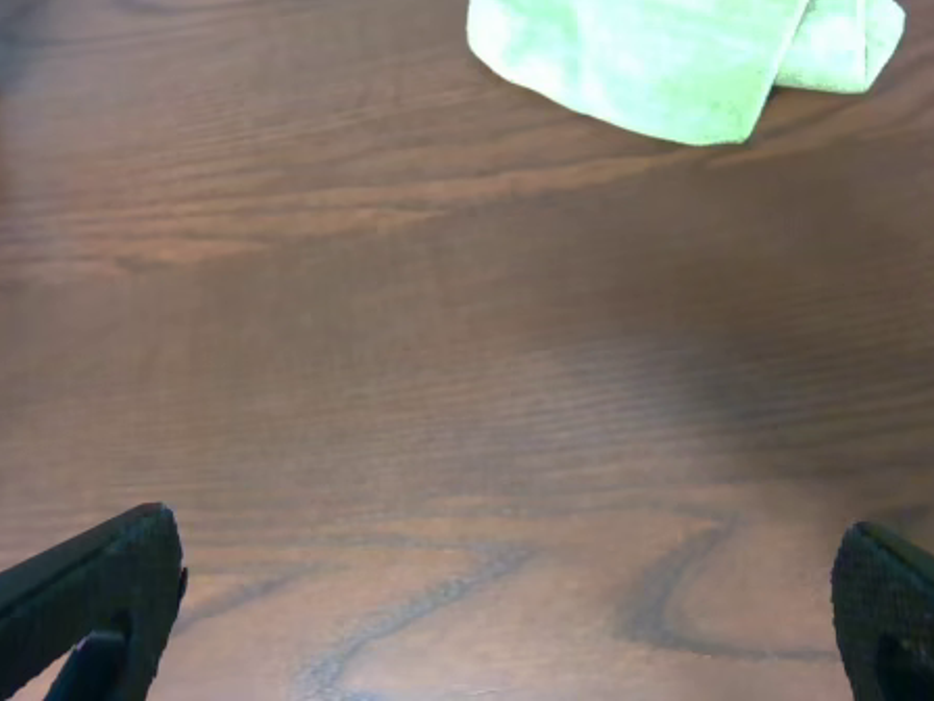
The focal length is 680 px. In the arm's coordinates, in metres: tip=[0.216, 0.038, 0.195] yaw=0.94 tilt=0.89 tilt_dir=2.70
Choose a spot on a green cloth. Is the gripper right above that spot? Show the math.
Green cloth: pixel (651, 34)
Going straight down, the gripper lands at: (615, 617)
Gap right in the image ≈ 0.037 m
Gap up in the image ≈ 0.286 m
Image right, in the arm's axes = (cos(yaw), sin(yaw)) = (cos(0.94), sin(0.94)) = (0.590, 0.808)
Image up, in the arm's axes = (-sin(yaw), cos(yaw)) = (-0.808, 0.590)
Move = gap right × image right + gap up × image up = 0.037 × (0.590, 0.808) + 0.286 × (-0.808, 0.590) = (-0.209, 0.199) m
Target = tip + move = (0.216, 0.038) + (-0.209, 0.199) = (0.007, 0.237) m
Distance to move = √((-0.209)² + 0.199²) = 0.289 m
Lined up (within 0.02 m)? 0.289 ≥ 0.02, so no
